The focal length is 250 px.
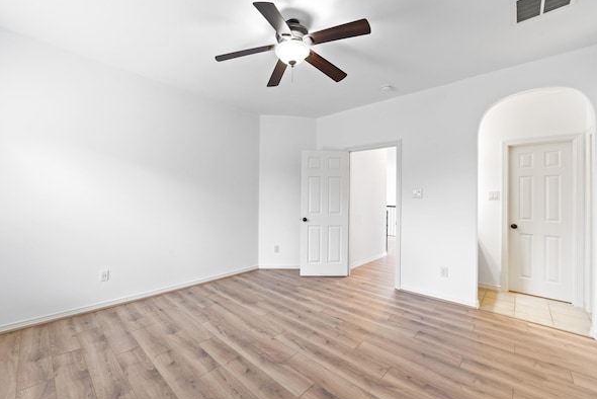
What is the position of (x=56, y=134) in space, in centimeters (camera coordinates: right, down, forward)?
(-242, -65, 241)

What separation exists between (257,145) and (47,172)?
2.72 metres

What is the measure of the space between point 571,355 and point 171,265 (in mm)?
4077

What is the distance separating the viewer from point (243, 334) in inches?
87.3

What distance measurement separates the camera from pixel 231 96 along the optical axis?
3530 millimetres

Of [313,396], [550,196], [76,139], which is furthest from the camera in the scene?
[550,196]

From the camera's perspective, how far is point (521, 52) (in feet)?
8.19

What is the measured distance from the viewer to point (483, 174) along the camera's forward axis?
365 cm

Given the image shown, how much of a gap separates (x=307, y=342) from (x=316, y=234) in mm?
2115

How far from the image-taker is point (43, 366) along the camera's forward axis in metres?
1.73

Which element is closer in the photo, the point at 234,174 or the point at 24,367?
the point at 24,367

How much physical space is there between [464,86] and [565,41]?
0.82 metres

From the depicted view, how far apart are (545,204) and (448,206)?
131 cm

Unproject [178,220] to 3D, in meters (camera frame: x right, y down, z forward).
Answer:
(-1.64, 0.29, 3.31)

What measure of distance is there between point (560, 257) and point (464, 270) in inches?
50.8

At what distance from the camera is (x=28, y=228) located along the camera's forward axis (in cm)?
225

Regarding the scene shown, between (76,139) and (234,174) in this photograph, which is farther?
(234,174)

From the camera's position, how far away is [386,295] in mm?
3233

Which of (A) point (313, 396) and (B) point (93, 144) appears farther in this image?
(B) point (93, 144)

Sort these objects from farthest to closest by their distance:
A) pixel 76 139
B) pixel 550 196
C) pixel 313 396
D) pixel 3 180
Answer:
1. pixel 550 196
2. pixel 76 139
3. pixel 3 180
4. pixel 313 396

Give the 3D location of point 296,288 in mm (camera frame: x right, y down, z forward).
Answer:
(-27, 1247, 3430)

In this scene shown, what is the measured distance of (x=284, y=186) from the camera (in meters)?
4.40

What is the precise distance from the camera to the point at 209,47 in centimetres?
240
